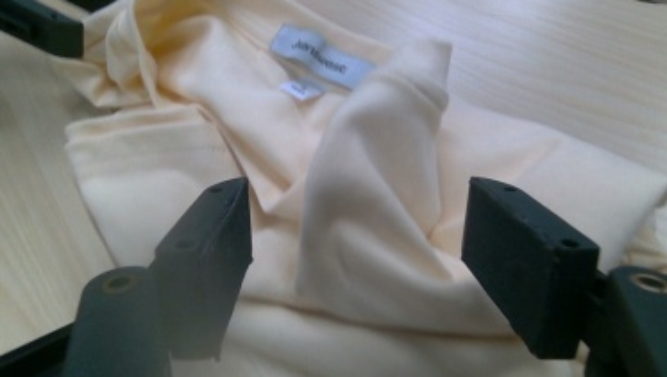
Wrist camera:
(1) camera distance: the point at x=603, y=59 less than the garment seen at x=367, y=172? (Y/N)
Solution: N
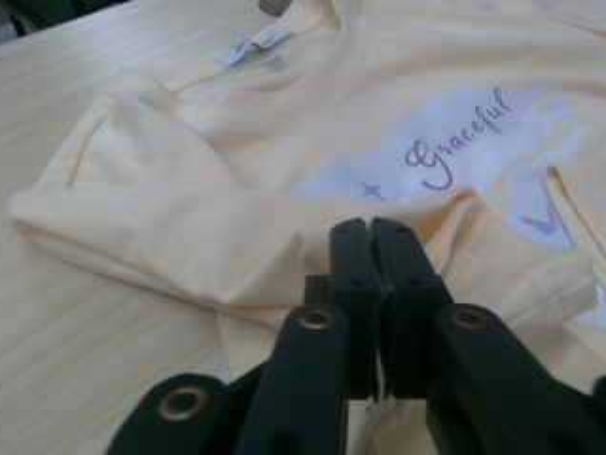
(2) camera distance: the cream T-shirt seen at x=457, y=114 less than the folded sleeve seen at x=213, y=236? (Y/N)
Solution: N
